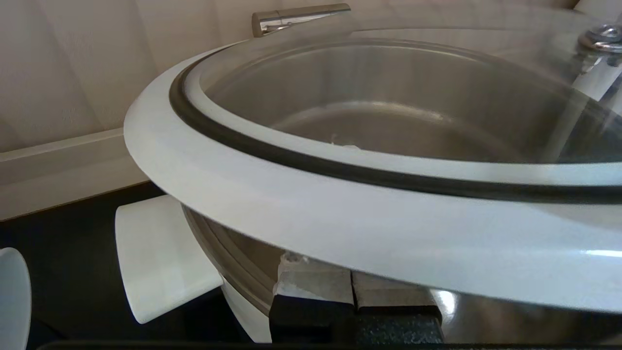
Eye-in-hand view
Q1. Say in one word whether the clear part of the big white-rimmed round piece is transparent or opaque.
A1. Transparent

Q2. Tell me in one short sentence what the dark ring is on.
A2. The dark ring is on the white-rimmed round lid.

Q3. Distance from the stub handle at (156, 257) to point (66, 83), in m? Digits only.
A3. 0.291

Q4. From the camera's point of view, which is nearer: the stub handle at (156, 257) or point (35, 61)?
A4. stub handle at (156, 257)

Q5. distance point (99, 150) and point (55, 48)
Measure in m. Digits only.
A5. 0.115

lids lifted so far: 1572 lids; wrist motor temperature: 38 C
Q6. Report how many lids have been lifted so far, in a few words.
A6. 1572 lids

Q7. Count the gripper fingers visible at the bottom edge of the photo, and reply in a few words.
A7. two gripper fingers

